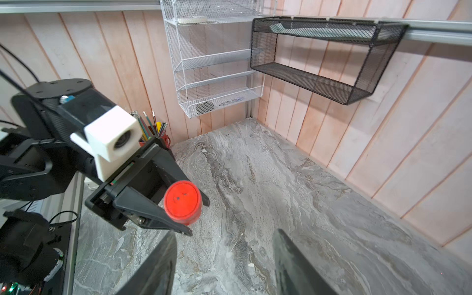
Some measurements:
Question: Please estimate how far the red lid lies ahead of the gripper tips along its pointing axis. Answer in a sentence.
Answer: For the fingertips to be even with the red lid, the arm must advance 5.0 cm.

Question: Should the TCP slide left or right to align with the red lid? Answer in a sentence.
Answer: To center on the red lid, the arm must translate left.

